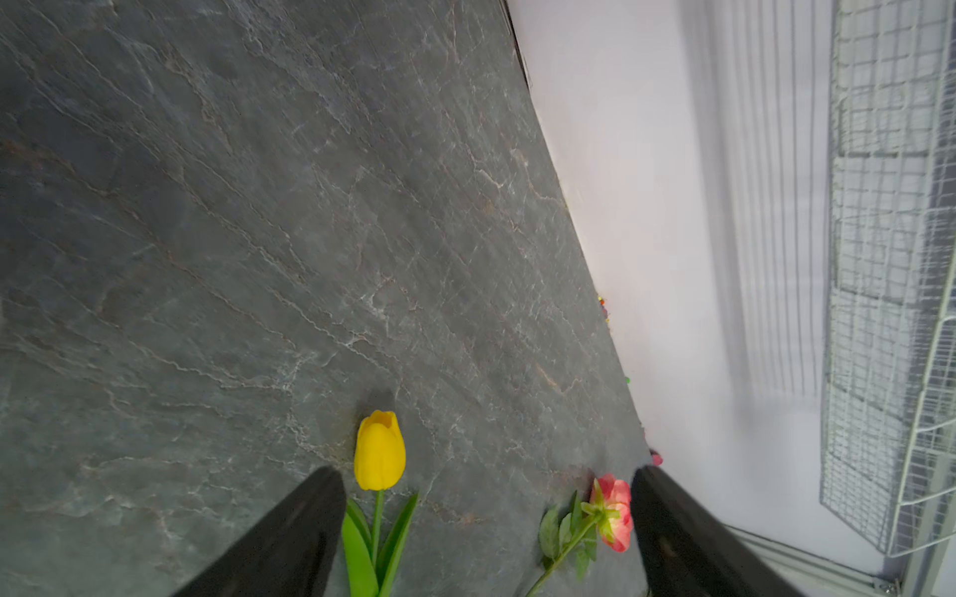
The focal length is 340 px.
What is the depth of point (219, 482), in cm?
17.7
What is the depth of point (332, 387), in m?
0.22
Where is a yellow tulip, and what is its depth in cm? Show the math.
Position in the image: (380, 448)
Opposite edges: (355, 450), (405, 450)
Size in the image = 405 - 355 = 50 px
Physical size ≈ 3.2 cm
Depth = focal length · physical size / size in the image = 340 · 3.2 / 50 = 21.8 cm
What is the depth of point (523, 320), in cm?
38.8
